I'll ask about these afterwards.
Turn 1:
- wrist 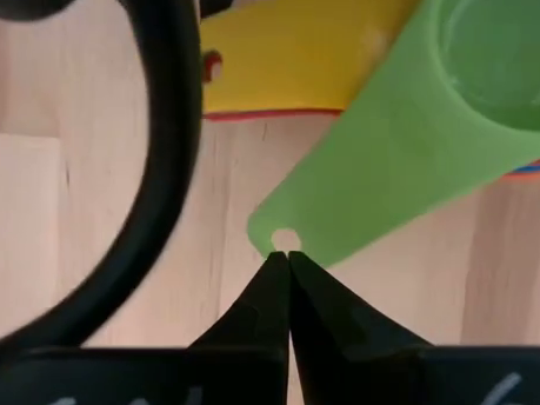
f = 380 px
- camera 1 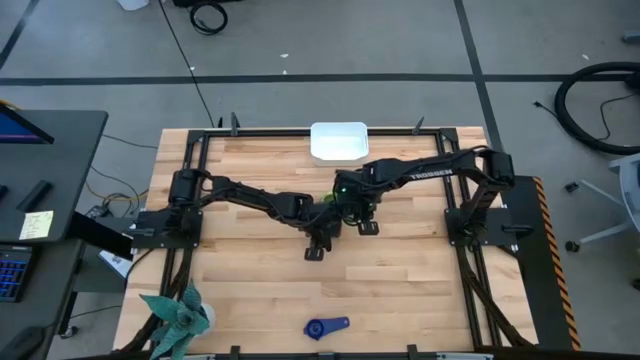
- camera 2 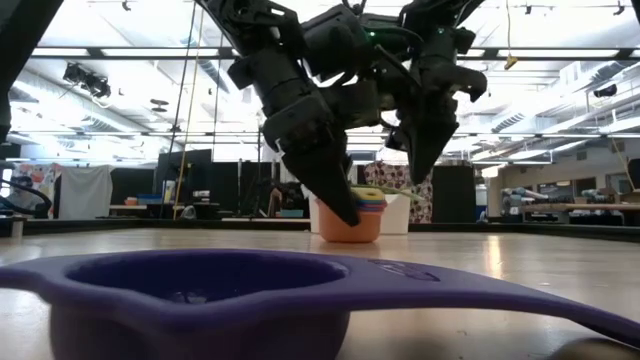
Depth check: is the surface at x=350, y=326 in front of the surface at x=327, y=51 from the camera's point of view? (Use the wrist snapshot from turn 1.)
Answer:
yep
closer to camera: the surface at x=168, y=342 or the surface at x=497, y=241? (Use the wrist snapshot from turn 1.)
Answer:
surface at x=497, y=241
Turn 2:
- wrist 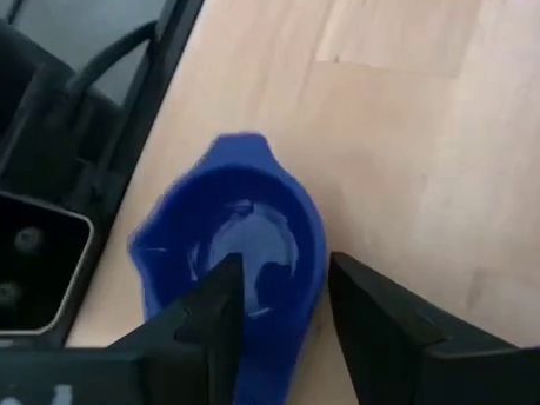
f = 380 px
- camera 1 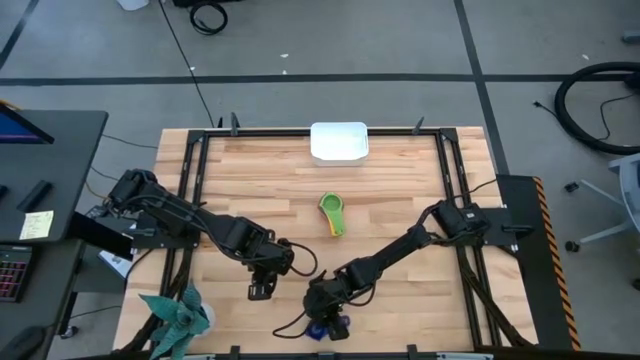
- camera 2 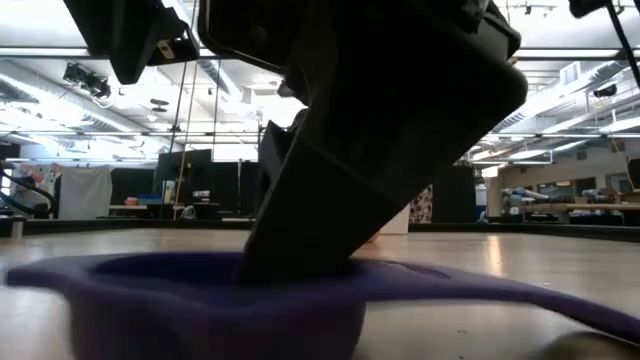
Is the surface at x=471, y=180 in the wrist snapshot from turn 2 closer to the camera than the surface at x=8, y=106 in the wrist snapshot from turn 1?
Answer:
yep
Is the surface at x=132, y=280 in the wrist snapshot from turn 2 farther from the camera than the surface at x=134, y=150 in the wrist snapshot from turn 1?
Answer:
nope
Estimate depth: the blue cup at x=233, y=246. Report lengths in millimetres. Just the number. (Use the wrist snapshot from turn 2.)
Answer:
108
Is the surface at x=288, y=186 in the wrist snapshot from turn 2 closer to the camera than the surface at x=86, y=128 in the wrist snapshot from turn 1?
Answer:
yep
